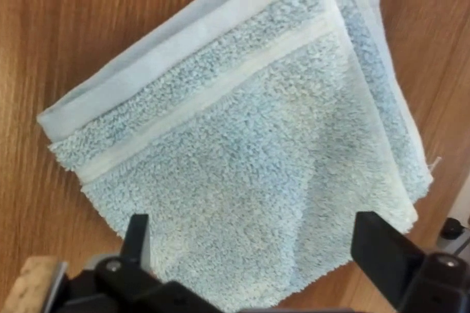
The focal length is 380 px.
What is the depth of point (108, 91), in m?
0.18
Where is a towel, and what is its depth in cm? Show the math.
Location: (237, 133)
Opposite edges: (107, 222), (392, 65)
Size in the image = √((392 - 107)² + (222 - 65)²) = 325 px
Physical size ≈ 17.5 cm
Depth = focal length × physical size / size in the image = 380 × 17.5 / 325 = 20.5 cm
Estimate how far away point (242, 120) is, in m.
0.19
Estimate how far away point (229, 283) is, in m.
0.24
